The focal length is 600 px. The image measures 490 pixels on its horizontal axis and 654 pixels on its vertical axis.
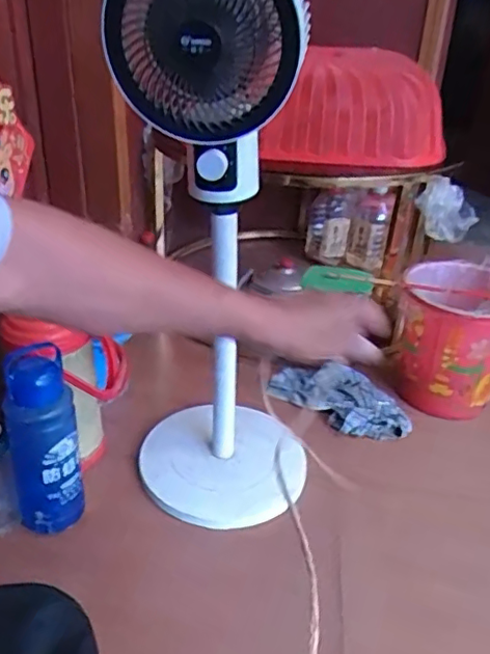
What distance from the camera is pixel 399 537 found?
1.029 metres

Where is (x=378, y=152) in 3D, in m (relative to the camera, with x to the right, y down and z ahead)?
(0.267, -0.352, 1.231)

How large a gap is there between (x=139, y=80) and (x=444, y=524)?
0.859m

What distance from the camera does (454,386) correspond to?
4.004 feet

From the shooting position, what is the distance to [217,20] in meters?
0.629

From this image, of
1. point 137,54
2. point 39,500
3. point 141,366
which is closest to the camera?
point 137,54

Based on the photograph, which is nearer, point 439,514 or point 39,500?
point 39,500

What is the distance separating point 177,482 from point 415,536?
1.349 feet

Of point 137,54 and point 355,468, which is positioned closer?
point 137,54

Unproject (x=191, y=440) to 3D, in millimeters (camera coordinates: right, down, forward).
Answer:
(-99, 209, 1103)

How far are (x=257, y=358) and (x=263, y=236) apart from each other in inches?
24.83

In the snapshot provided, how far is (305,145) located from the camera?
3.937ft

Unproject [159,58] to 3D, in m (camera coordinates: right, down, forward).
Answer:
(-0.099, -0.309, 0.688)

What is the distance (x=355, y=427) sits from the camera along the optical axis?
47.76 inches

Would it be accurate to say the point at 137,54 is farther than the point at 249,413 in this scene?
No

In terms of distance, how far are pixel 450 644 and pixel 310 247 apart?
1270mm

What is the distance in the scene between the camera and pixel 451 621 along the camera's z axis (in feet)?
2.917

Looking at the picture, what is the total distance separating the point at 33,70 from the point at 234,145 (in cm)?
59.7

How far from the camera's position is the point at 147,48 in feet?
2.247

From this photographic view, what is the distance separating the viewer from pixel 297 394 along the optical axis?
4.241 ft

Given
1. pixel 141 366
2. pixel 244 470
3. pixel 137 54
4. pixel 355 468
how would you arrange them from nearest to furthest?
pixel 137 54
pixel 244 470
pixel 355 468
pixel 141 366

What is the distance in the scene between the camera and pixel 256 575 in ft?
3.220

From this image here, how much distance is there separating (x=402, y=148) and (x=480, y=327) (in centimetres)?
37.3
